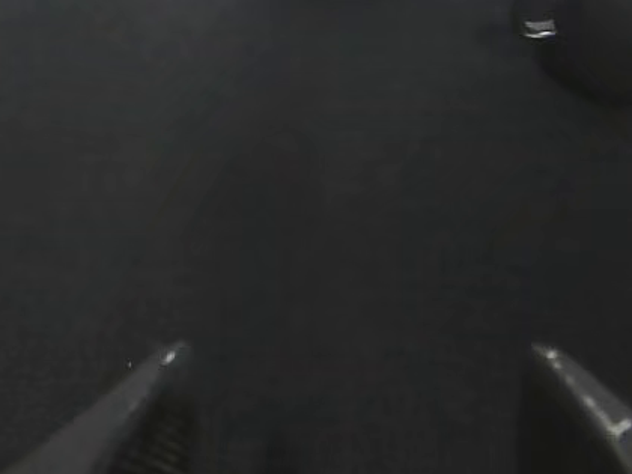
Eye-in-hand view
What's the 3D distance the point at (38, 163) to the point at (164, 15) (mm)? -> roughly 143 mm
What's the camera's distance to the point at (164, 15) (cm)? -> roughly 47.7 cm
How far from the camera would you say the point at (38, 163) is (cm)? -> roughly 39.0 cm
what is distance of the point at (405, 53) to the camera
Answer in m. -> roughly 0.459 m
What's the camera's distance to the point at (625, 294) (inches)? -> roughly 13.6 in
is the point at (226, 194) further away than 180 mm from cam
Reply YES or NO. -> YES
